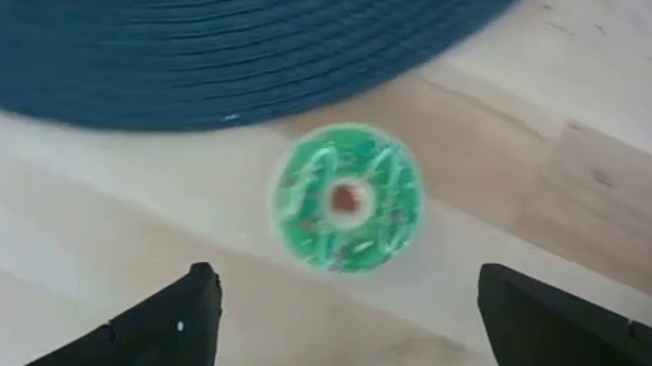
Could you estimate how far point 528,61 is from the camera?
A. 1.068 m
B. 0.549 m
C. 0.145 m
D. 0.283 m
C
How long would a straight line from the coin-sized green donut near 348,200 to point 224,251 be?
A. 0.209 m
B. 0.048 m
C. 0.101 m
B
How far from point 91,104 is point 433,322?
A. 0.133 m
B. 0.074 m
C. 0.041 m
A
Relative to the camera, is point 303,215 farther off than point 433,322?
A. Yes
B. No
B
Let me know whether the coin-sized green donut near 348,200 is farther from the camera than 0.06 m.
A. No
B. Yes
B
Range to point 224,251?
A. 0.153 m
B. 0.415 m
C. 0.252 m
D. 0.093 m
A
